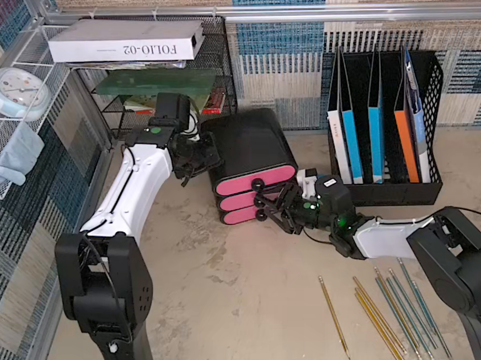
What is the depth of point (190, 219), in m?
1.054
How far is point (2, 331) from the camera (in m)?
0.817
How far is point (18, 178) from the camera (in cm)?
67.0
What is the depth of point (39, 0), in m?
0.915
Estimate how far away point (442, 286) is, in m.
0.582
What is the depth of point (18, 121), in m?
0.725
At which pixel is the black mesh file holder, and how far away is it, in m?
(379, 145), 0.923 m
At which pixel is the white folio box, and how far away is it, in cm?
(101, 41), 79.9 cm
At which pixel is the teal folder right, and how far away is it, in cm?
(375, 125), 87.8 cm
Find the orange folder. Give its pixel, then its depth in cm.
(411, 161), 97.0 cm
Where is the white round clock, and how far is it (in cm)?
(22, 93), 76.9 cm
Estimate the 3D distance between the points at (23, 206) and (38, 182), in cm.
7.1
